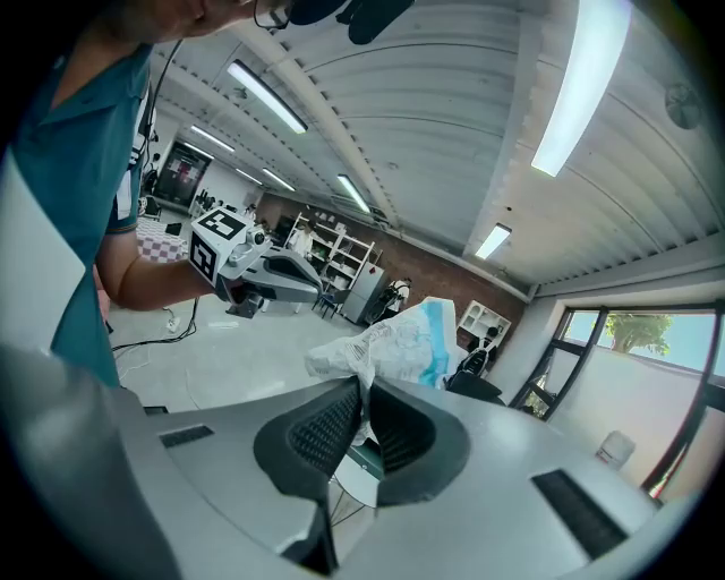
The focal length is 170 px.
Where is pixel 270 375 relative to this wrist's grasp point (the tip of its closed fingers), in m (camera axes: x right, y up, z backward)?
(-1.150, -0.953, -1.699)

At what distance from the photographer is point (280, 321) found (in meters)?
3.055

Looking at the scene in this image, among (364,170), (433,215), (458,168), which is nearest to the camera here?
(458,168)

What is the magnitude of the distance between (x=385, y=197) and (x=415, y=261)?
2155 mm

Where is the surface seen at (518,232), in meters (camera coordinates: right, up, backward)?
(2.691, 1.056, -2.354)

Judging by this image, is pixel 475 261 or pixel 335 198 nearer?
pixel 475 261

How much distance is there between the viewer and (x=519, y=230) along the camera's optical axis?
228.0cm

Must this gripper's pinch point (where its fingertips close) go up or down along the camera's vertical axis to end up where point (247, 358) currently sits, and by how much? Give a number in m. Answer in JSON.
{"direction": "down", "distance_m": 0.774}

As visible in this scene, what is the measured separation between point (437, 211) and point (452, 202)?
610 millimetres

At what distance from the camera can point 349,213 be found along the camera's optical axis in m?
5.845

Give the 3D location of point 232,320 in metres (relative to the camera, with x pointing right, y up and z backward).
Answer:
(-2.078, -0.431, -2.277)

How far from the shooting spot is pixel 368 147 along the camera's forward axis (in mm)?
2470

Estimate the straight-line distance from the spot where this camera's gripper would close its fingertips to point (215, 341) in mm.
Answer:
2547

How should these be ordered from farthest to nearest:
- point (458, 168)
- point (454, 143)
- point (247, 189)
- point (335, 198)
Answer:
point (247, 189) > point (335, 198) > point (458, 168) > point (454, 143)

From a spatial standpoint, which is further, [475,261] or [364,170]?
[475,261]

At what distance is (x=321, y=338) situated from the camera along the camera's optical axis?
331.3 cm

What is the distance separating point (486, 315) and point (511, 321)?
2.856 feet

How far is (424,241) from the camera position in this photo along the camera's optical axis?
15.754ft

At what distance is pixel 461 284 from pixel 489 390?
137.52 inches

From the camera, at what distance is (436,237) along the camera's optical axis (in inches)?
189.07

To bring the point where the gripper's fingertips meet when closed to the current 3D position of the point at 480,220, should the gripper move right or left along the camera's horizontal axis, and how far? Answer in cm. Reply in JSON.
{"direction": "right", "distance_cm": 190.1}

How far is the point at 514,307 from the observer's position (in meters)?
3.967

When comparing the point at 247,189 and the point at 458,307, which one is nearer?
the point at 458,307

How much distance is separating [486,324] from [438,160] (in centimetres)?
411.7

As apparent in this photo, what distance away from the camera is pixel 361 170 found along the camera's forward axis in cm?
311.0

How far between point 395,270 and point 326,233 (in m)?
2.796

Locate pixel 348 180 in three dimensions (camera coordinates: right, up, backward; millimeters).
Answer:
(-365, 2336, -3207)
